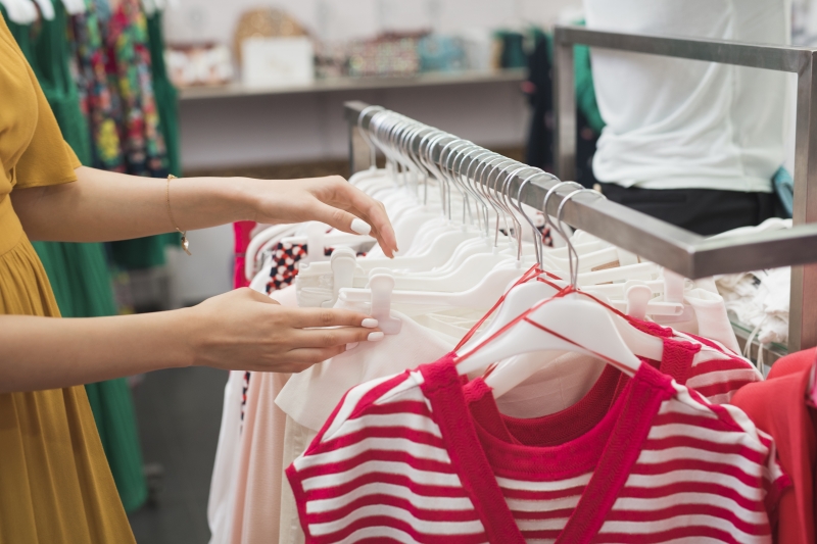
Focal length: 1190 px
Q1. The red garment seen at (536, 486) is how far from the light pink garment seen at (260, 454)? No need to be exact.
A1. 34 cm

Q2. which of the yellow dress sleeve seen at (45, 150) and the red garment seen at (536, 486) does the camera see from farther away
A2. the yellow dress sleeve

